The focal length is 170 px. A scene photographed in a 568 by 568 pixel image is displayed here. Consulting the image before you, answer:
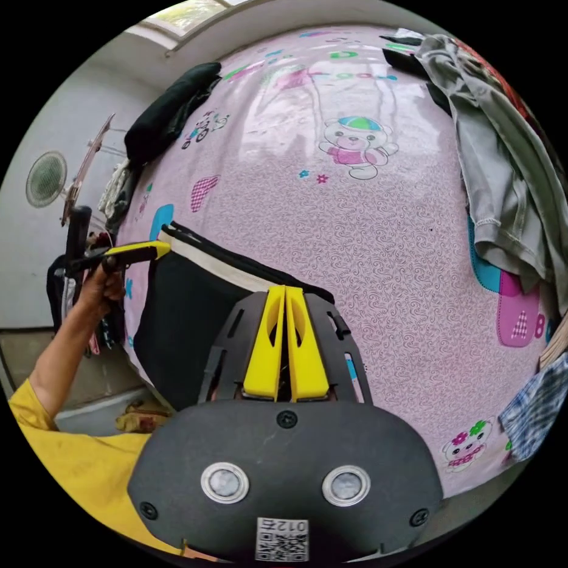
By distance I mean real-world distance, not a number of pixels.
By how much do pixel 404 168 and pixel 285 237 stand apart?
17.0 centimetres

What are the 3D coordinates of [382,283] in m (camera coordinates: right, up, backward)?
(0.099, 0.001, -0.154)

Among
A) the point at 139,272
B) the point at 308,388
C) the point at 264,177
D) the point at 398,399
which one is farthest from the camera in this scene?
the point at 139,272

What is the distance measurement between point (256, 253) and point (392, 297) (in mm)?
165

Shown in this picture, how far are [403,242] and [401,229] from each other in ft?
0.045

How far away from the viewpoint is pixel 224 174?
24.6 centimetres

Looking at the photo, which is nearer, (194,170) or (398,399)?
(398,399)

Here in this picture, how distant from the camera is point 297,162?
0.641 ft

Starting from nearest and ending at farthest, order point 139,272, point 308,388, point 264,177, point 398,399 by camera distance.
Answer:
1. point 308,388
2. point 398,399
3. point 264,177
4. point 139,272

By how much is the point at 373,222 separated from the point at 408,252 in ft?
0.156

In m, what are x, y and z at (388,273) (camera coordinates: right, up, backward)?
(0.105, 0.010, -0.152)

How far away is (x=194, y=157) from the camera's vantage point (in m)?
0.301

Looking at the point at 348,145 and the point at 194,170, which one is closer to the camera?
the point at 348,145

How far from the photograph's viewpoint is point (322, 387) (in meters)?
0.059

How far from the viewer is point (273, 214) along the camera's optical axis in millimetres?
206

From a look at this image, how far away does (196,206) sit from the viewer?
0.274m

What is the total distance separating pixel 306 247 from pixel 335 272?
0.043 meters

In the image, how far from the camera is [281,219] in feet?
0.656

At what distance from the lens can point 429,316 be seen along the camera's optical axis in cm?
13.3

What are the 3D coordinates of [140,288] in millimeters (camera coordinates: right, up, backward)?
(-396, -11, -373)

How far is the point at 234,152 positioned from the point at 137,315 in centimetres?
48.5

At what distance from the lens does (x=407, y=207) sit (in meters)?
0.144

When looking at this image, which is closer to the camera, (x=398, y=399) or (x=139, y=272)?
(x=398, y=399)
